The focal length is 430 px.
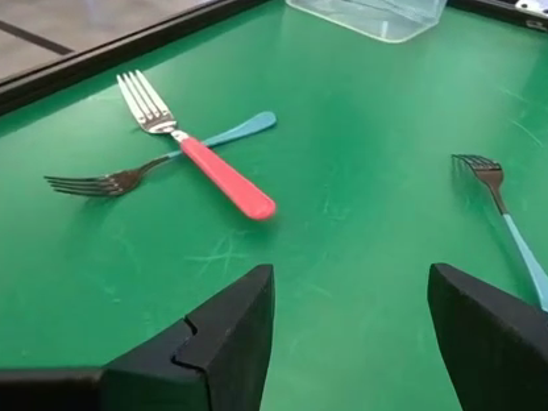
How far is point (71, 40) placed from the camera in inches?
90.44

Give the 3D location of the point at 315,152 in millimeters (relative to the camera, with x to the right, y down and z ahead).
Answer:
(33, -41, 332)

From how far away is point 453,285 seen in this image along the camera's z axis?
0.088 metres

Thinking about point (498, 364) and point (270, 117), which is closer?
point (498, 364)

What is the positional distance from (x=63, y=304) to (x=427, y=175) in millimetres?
251

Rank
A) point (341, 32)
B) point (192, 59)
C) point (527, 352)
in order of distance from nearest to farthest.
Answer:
point (527, 352)
point (192, 59)
point (341, 32)

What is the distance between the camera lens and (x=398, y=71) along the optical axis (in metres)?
0.434

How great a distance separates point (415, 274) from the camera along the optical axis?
0.811 feet

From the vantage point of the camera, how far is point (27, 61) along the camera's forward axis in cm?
212.0

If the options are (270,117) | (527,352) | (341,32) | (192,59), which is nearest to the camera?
(527,352)

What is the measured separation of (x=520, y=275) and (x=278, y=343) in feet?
0.504

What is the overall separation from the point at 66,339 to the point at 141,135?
174 mm

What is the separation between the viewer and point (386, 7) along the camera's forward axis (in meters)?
0.518

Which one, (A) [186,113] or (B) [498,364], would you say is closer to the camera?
(B) [498,364]

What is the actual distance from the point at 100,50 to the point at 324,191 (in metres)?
0.259

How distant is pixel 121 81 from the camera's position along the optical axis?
36.3cm

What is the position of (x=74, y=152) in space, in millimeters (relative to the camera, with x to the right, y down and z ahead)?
(-144, -39, 325)

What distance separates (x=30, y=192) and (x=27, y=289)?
0.264ft

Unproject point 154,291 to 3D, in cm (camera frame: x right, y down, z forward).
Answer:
(-6.4, 4.7, 23.9)

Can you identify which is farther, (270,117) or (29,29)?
(29,29)

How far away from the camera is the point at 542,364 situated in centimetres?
5.9

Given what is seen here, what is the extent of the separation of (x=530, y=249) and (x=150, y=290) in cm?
23.5

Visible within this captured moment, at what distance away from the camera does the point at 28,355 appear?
21.3 centimetres
